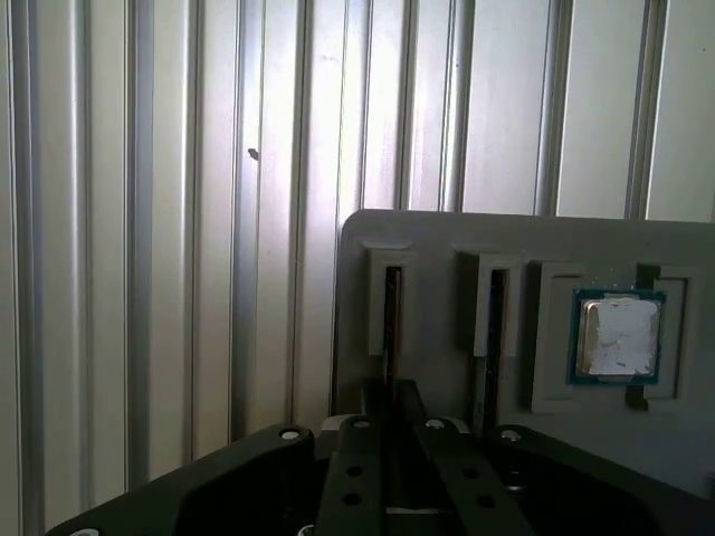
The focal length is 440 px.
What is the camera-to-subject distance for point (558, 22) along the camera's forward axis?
0.173 m

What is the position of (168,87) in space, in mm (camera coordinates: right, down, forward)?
(-71, -69, 164)

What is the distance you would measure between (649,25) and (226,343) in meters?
0.212

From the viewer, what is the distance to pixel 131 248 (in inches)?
6.61

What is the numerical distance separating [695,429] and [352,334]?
0.491ft

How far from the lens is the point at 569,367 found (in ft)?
0.544

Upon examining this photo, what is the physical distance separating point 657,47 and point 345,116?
12.9cm

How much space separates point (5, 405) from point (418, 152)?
189mm

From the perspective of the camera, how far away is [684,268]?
6.53 inches

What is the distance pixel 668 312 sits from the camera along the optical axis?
167 mm

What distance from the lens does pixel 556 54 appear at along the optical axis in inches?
6.85

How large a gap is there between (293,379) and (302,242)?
5.5 centimetres

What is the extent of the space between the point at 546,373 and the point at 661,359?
0.047 m

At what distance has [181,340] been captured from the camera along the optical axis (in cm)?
17.3

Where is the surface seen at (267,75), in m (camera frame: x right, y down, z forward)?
(-0.034, -0.075, 0.166)

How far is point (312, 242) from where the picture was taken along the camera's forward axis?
0.173 meters

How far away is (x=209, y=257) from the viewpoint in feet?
0.560

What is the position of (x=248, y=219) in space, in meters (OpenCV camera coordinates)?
(-0.042, -0.021, 0.170)
